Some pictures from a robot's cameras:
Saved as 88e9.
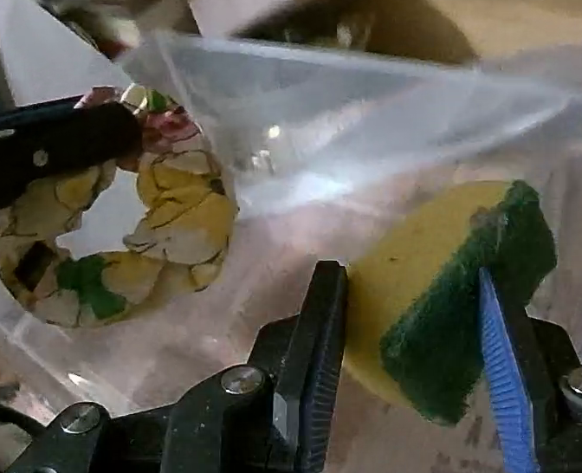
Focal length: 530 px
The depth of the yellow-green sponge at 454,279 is 11 cm.
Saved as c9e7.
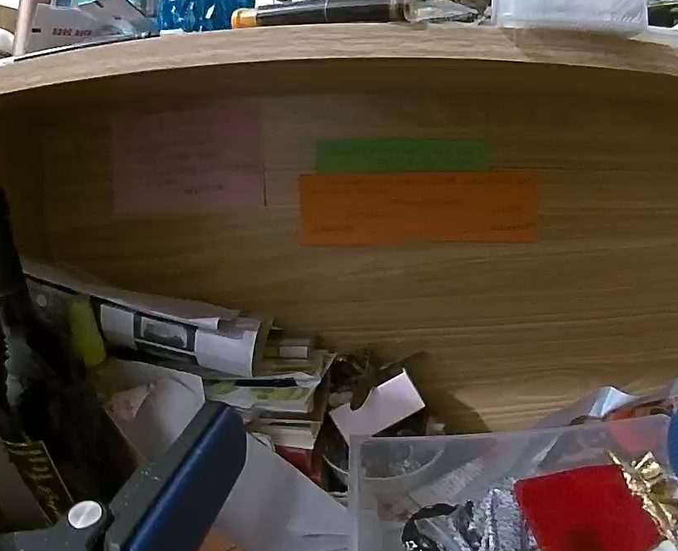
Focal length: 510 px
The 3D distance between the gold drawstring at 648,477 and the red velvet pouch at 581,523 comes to 5 cm.
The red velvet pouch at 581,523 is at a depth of 24 cm.
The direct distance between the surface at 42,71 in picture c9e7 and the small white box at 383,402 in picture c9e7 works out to 33 cm.
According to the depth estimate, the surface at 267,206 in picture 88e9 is 26 cm from the camera.
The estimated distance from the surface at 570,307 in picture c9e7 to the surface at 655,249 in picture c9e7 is 10 cm.
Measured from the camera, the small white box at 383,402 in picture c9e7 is 39 cm away.
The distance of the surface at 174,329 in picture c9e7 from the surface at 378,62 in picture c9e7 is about 21 cm.
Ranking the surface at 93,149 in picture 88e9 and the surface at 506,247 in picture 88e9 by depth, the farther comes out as the surface at 93,149 in picture 88e9.
